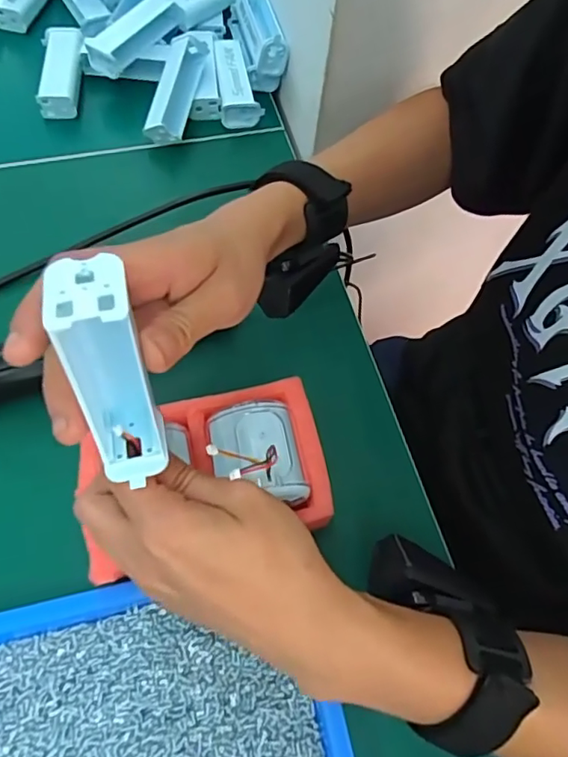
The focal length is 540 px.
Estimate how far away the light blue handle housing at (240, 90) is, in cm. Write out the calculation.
Edge pixels: (234, 39), (243, 129)
Real size: about 9.0 cm
Size in the image = sqrt((243 - 234)^2 + (129 - 39)^2) = 90 px
Distance = focal length * real size / size in the image = 540 * 9.0 / 90 = 54.0 cm
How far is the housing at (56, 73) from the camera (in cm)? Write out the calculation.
Edge pixels: (66, 27), (55, 120)
Real size: about 9.1 cm
Size in the image = sqrt((66 - 55)^2 + (120 - 27)^2) = 94 px
Distance = focal length * real size / size in the image = 540 * 9.1 / 94 = 52.3 cm
